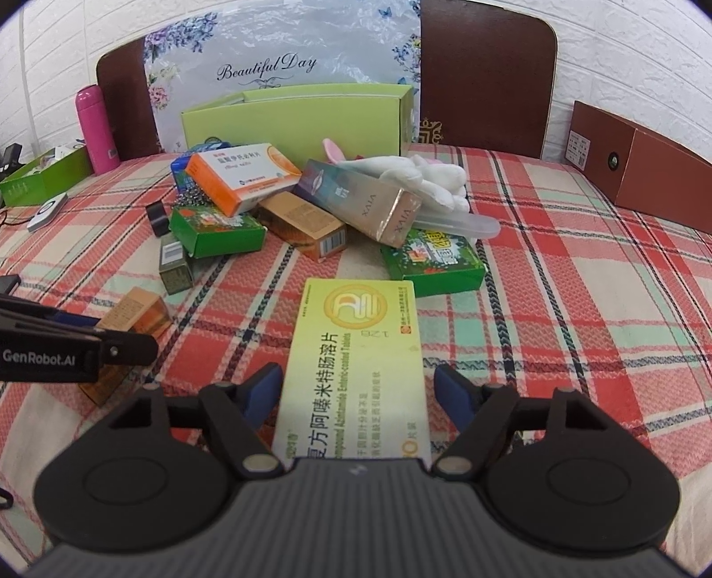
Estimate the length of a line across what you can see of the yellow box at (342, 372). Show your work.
Physical size ≈ 5.8 cm
Edges: (285, 372), (422, 373)
Size in pixels = √((422 - 285)² + (373 - 372)²) = 137 px
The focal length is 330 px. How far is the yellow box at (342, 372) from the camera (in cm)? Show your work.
Distance from the camera = focal length · physical size / size in pixels = 330 · 5.8 / 137 = 14.0 cm
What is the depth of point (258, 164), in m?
0.289
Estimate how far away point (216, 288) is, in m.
0.225
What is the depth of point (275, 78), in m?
0.433
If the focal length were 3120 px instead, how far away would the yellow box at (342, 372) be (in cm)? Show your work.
Distance from the camera = focal length · physical size / size in pixels = 3120 · 5.8 / 137 = 132.1 cm
